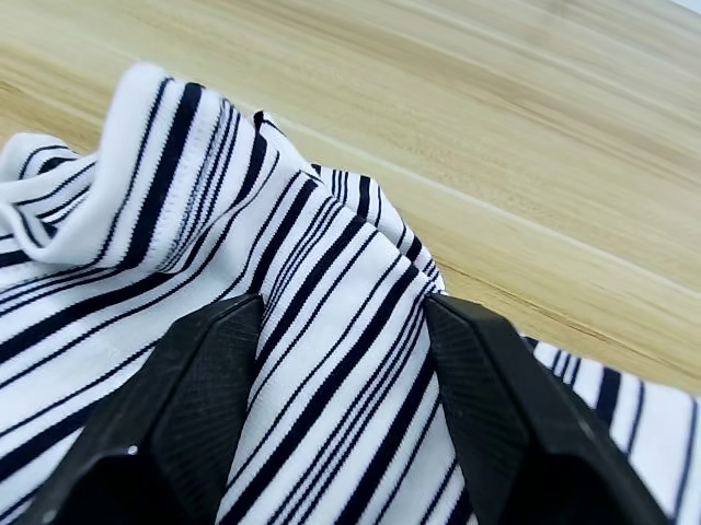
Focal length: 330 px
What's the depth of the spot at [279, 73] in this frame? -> about 164 mm
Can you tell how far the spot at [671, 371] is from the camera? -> about 110 mm
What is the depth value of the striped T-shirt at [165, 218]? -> about 91 mm
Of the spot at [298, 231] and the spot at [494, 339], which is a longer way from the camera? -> the spot at [298, 231]
